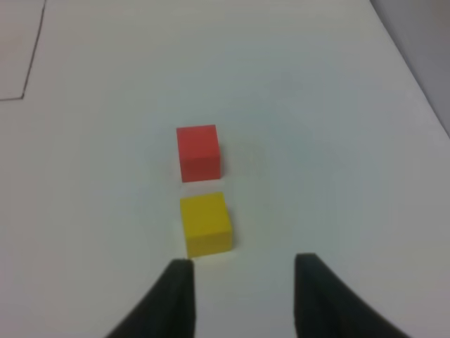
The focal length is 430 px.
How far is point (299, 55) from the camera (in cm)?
59.1
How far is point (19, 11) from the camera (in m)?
0.615
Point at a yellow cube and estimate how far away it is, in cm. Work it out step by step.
Pixel: (205, 224)
Endpoints: (202, 195), (212, 253)
Size in pixels = √((212 - 202)² + (253 - 195)²) = 59 px
Real size ≈ 5.4 cm
Distance from the camera = focal length · real size / size in pixels = 430 · 5.4 / 59 = 39.4 cm
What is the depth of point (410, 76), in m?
0.574
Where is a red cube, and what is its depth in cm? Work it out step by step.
Pixel: (200, 152)
Endpoints: (197, 126), (202, 180)
Size in pixels = √((202 - 197)² + (180 - 126)²) = 54 px
Real size ≈ 5.5 cm
Distance from the camera = focal length · real size / size in pixels = 430 · 5.5 / 54 = 43.8 cm
